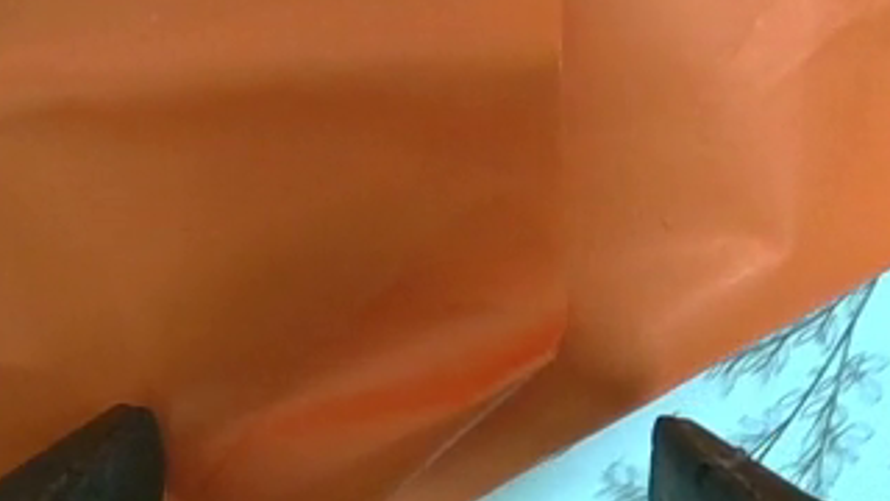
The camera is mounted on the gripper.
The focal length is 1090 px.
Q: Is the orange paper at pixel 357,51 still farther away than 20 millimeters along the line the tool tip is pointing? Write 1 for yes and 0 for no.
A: 1
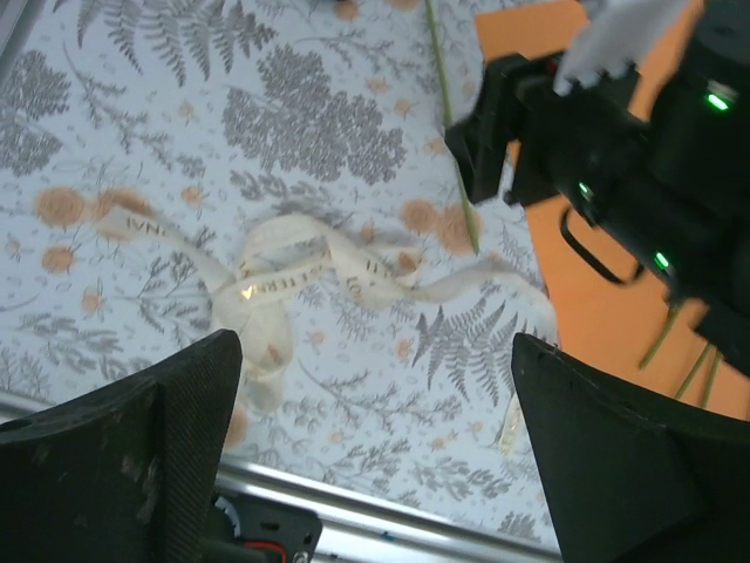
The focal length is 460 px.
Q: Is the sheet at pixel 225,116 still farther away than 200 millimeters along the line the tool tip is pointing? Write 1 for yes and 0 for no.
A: 1
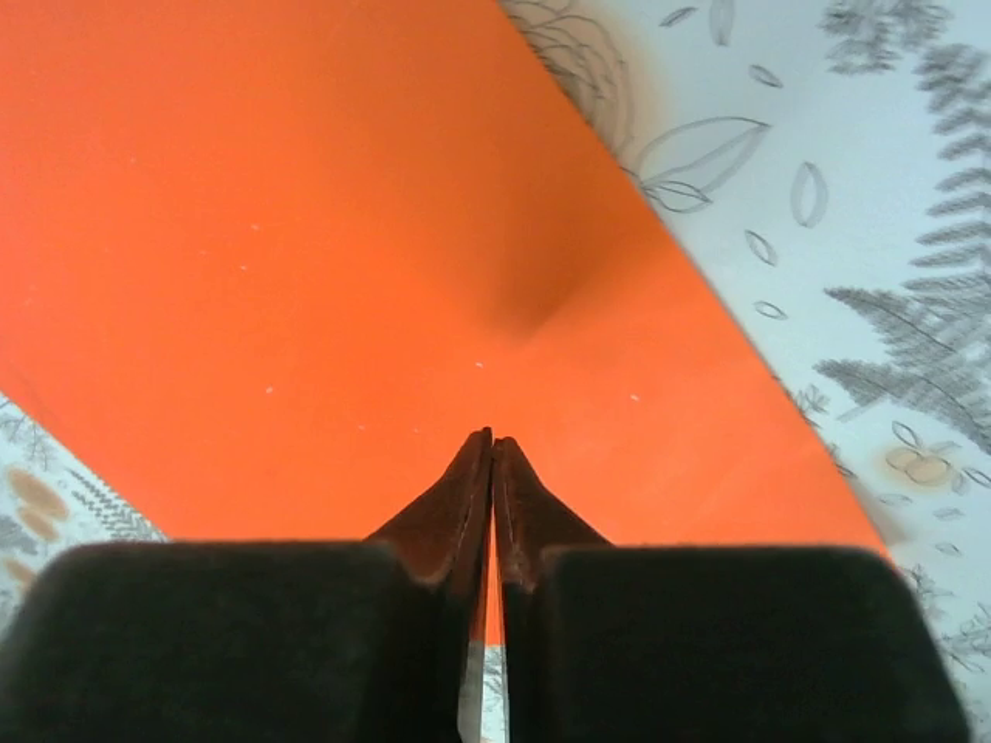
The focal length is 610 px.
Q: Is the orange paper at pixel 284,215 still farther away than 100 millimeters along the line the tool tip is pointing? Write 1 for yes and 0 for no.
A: 0
